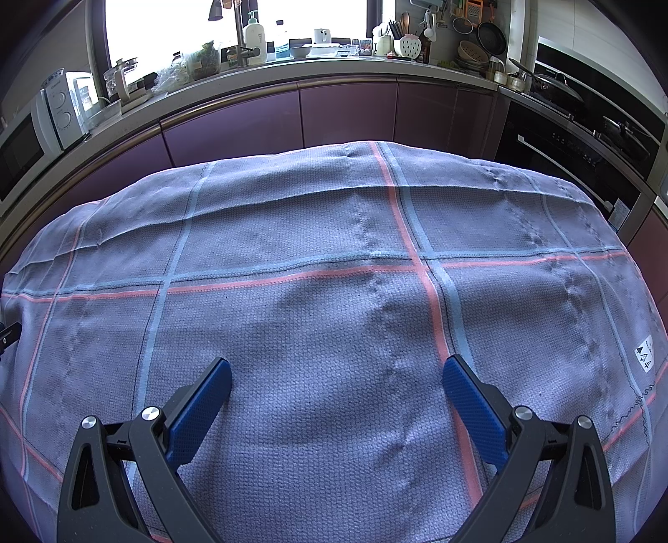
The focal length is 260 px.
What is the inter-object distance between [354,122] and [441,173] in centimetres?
59.4

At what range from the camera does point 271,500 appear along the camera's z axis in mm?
76

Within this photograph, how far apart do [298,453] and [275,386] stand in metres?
0.033

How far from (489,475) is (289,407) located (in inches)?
3.85

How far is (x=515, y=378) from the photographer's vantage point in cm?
10.4

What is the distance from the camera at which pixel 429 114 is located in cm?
75.0

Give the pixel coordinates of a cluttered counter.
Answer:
[334, 63]

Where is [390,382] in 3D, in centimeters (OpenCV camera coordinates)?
(2.5, 4.2, 10.8)

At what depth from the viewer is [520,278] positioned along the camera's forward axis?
0.446 ft

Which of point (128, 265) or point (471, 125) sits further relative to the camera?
point (471, 125)

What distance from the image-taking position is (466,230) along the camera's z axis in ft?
0.544

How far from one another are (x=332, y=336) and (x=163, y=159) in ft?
1.944

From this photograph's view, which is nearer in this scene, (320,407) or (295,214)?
(320,407)

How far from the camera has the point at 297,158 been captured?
0.687ft

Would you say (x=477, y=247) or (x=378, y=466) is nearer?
(x=378, y=466)

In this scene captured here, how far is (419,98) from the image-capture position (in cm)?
67.4

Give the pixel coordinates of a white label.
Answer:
[645, 353]

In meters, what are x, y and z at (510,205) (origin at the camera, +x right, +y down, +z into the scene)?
(0.156, -0.075, 0.181)

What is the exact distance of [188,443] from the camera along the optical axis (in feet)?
0.208
